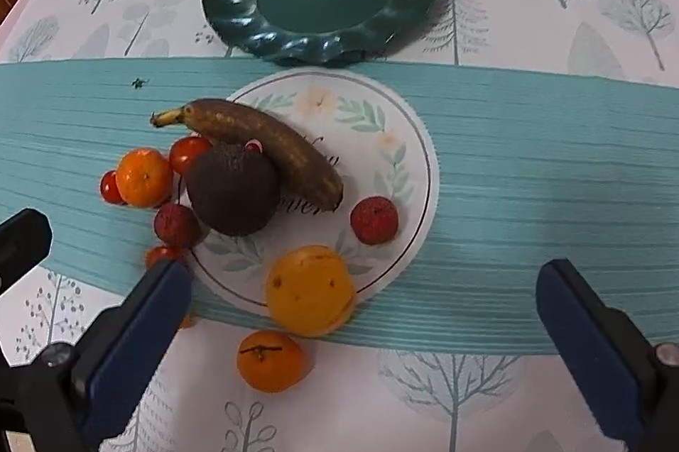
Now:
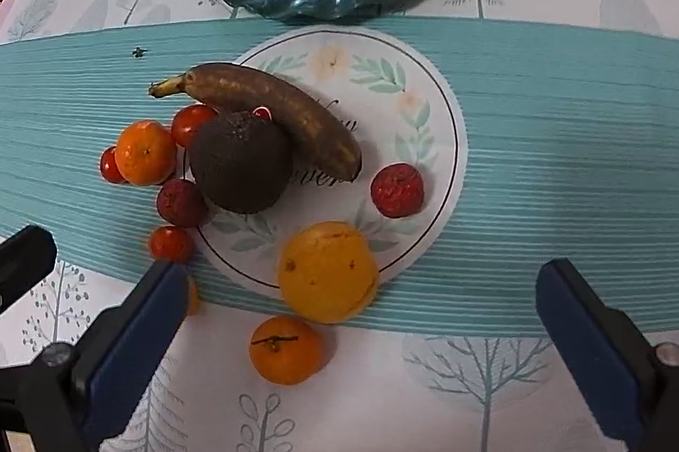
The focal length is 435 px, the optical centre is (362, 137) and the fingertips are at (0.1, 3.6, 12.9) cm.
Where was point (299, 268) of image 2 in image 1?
[285, 285]
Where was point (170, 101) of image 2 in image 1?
[168, 131]
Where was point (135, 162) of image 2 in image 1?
[135, 186]
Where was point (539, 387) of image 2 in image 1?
[503, 399]
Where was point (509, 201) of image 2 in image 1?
[478, 232]
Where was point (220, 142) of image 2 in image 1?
[215, 172]
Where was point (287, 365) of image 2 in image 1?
[271, 373]
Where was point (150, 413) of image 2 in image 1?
[140, 419]
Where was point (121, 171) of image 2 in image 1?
[121, 193]
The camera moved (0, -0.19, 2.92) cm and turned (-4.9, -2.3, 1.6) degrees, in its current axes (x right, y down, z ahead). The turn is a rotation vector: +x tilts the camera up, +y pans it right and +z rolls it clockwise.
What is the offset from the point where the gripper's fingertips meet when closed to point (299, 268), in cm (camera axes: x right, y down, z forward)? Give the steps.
Same point in image 1: (285, 285)
Lens distortion: too large to triangulate
Depth ≈ 21.3 cm
Right of the camera ≈ -3.2 cm
Down from the camera ≈ 6.7 cm
From the fingertips = (right, down, depth) - fingertips = (-3.2, 6.7, 21.3) - (0.1, 3.6, 12.9) = (-3.3, 3.1, 8.4) cm
Is that point where the fingertips would close? no
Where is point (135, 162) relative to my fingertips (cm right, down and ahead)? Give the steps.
Same point in image 1: (135, 186)
Lens distortion: too large to triangulate
Depth ≈ 27.0 cm
Right of the camera ≈ -15.6 cm
Down from the camera ≈ 1.7 cm
From the fingertips = (right, down, depth) - fingertips = (-15.6, 1.7, 27.0) - (0.1, 3.6, 12.9) = (-15.7, -1.9, 14.1) cm
Is that point where the fingertips would close? no
